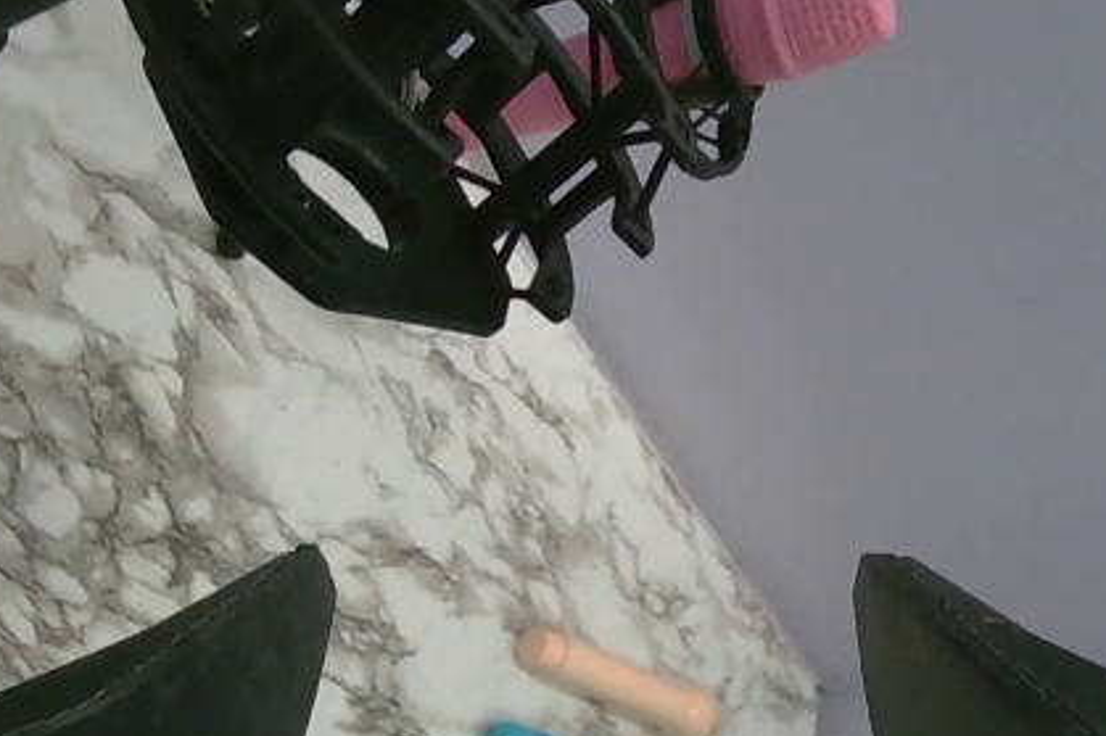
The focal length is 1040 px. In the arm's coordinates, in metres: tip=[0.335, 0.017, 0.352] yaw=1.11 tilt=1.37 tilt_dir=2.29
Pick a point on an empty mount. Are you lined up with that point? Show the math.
Empty mount: at (254, 38)
Going straight down, the gripper lands: left of the image
Error right in the image ≈ -0.039 m (measured parallel to the ground, though from here the point appears right of the landing spot)
Error up in the image ≈ 0.078 m
Image right, in the arm's axes = (cos(yaw), sin(yaw)) = (cos(1.11), sin(1.11)) = (0.445, 0.896)
Image up, in the arm's axes = (-sin(yaw), cos(yaw)) = (-0.896, 0.445)
Move = error right × image right + error up × image up = -0.039 × (0.445, 0.896) + 0.078 × (-0.896, 0.445) = (-0.087, 0.000) m
Goal = tip + move = (0.335, 0.017) + (-0.087, 0.000) = (0.248, 0.017) m
Length of the move = √((-0.087)² + 0.000²) = 0.087 m
Lined up (within 0.02 m)? 0.087 ≥ 0.02, so no
